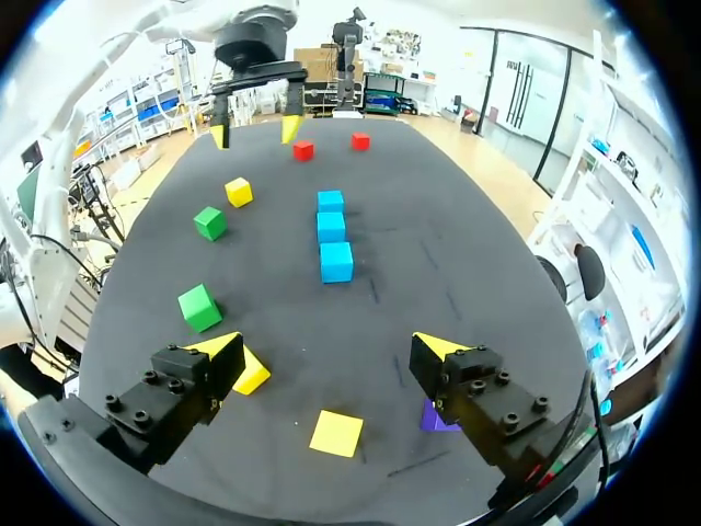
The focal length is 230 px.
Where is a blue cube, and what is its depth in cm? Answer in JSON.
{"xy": [336, 256], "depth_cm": 22.6}
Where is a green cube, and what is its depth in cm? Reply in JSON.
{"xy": [200, 312], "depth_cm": 17.9}
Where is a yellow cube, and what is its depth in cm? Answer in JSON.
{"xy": [336, 433], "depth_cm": 12.0}
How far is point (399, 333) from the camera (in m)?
0.203
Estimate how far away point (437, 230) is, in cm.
30.3
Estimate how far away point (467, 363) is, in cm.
6.1
